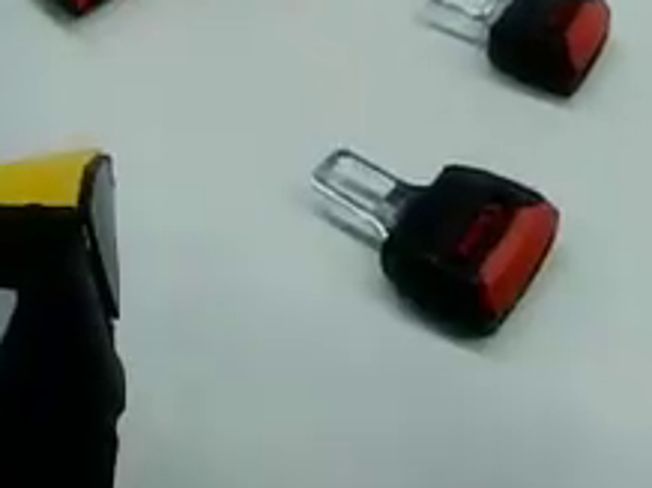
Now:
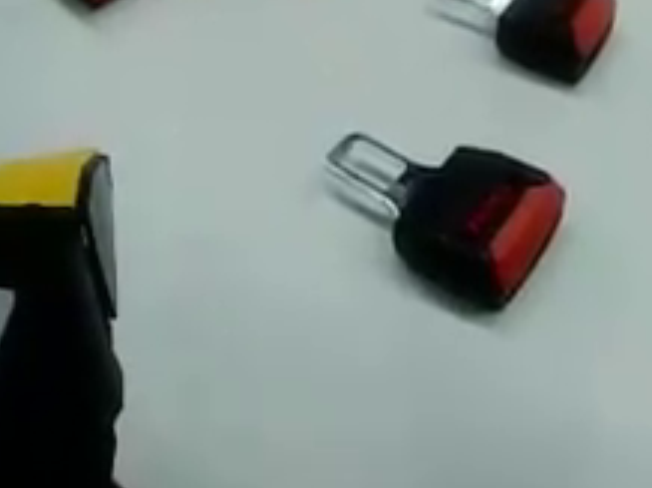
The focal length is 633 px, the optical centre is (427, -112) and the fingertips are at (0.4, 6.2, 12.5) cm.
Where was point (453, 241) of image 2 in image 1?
[444, 263]
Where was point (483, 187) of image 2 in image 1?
[472, 206]
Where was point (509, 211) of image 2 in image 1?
[501, 233]
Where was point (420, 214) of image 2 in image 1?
[409, 234]
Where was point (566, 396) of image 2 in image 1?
[558, 419]
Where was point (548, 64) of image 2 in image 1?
[541, 76]
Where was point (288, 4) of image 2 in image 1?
[275, 12]
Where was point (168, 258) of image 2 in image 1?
[165, 268]
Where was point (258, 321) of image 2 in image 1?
[244, 343]
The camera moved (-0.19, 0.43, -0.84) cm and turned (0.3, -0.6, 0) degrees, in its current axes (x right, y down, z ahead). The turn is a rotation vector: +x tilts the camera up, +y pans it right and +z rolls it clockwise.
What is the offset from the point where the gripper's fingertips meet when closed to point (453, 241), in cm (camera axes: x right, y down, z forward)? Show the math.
In image 1: (444, 263)
Lens distortion: too large to triangulate
Depth by eye ≈ 18.0 cm
Right of the camera ≈ 0.8 cm
Down from the camera ≈ 11.3 cm
Offset = (right, down, depth) - fingertips = (0.8, 11.3, 18.0) - (0.4, 6.2, 12.5) = (0.4, 5.1, 5.5) cm
Between the fingers? no
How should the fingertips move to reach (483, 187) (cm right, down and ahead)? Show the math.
In image 1: (472, 206)
Lens distortion: too large to triangulate
Depth by eye ≈ 19.7 cm
Right of the camera ≈ 1.9 cm
Down from the camera ≈ 10.1 cm
Offset = (right, down, depth) - fingertips = (1.9, 10.1, 19.7) - (0.4, 6.2, 12.5) = (1.5, 3.9, 7.2) cm
Between the fingers? no
